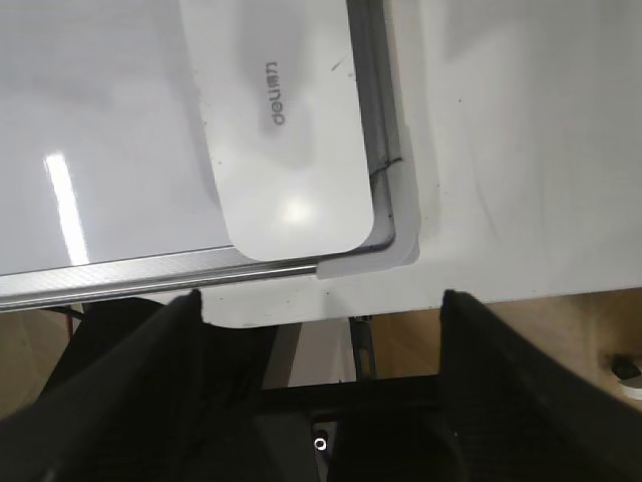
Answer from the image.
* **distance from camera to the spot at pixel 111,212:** 23.5 cm
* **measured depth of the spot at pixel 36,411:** 7.2 cm
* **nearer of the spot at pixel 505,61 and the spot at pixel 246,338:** The spot at pixel 505,61
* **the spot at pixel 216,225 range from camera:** 23.2 cm
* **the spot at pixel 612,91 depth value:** 21.5 cm
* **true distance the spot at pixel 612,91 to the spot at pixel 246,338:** 21.3 cm
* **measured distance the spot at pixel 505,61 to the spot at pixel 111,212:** 19.2 cm
